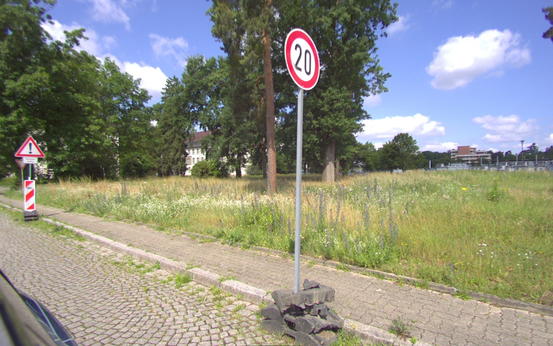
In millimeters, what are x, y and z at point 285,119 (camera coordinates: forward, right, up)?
(30466, 1451, 5388)

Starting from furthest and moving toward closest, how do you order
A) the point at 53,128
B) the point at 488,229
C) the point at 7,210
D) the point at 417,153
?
the point at 417,153 > the point at 53,128 > the point at 7,210 > the point at 488,229

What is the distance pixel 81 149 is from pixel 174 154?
4087cm

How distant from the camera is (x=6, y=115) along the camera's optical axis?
2321cm

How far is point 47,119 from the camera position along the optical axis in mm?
25081

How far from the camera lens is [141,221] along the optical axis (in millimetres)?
8373

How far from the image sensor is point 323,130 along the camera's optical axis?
2660 centimetres

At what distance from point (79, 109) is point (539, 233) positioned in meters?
31.7

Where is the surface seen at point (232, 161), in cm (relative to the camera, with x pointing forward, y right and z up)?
(5115, -714, 181)

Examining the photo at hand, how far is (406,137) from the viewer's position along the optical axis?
77.3 meters

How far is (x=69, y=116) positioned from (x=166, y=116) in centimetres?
4016

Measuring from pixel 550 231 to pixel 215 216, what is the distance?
7.28 metres

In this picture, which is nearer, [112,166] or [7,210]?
[7,210]

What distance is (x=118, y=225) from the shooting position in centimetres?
893

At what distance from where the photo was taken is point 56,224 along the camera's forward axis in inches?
367

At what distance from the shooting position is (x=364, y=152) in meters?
69.0

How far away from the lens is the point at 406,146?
7673 centimetres

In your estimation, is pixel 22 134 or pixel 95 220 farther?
pixel 22 134

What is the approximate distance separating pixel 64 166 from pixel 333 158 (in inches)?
993

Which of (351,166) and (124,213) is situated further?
(351,166)

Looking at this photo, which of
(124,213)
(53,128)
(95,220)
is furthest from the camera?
(53,128)

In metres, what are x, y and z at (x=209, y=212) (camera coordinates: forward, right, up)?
(7.92, -1.74, -1.08)

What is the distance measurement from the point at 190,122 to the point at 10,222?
48911 mm
